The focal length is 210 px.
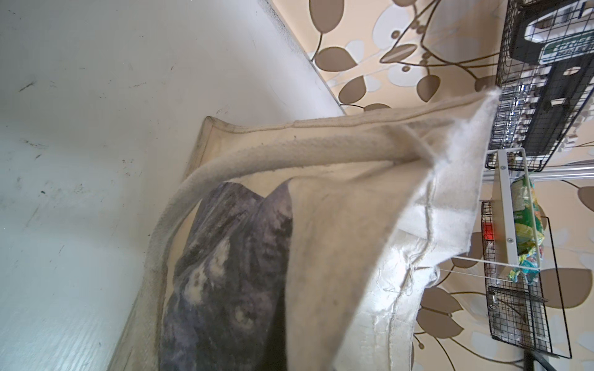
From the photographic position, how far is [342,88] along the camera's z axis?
1.919 feet

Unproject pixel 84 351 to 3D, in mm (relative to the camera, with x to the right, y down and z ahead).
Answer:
(-197, 144, 191)

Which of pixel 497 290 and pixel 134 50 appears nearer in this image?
pixel 134 50

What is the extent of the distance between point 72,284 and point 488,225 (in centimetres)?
91.0

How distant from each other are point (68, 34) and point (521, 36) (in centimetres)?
49.1

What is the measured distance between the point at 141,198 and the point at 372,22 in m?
0.498

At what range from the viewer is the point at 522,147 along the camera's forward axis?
1.308 feet

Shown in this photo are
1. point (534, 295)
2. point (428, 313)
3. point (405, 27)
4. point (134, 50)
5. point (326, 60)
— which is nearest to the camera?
point (134, 50)

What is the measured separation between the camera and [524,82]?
296 mm

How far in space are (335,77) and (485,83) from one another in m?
0.345

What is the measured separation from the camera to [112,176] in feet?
0.693

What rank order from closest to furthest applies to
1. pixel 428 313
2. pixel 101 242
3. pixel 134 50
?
pixel 101 242 < pixel 134 50 < pixel 428 313

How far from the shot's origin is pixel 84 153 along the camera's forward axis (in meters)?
0.197

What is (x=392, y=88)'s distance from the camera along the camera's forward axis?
54.6 cm

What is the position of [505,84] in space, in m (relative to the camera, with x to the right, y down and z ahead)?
(0.310, -0.140, 0.305)

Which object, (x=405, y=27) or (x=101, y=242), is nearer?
(x=101, y=242)

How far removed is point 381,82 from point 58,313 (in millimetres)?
662

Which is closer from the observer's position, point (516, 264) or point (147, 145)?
point (147, 145)

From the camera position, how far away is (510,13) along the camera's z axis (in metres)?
0.251

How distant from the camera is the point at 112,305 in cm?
20.7

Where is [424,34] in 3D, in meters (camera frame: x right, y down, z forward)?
(0.259, -0.286, 0.417)

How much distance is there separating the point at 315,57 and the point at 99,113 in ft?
1.505

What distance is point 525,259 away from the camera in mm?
379
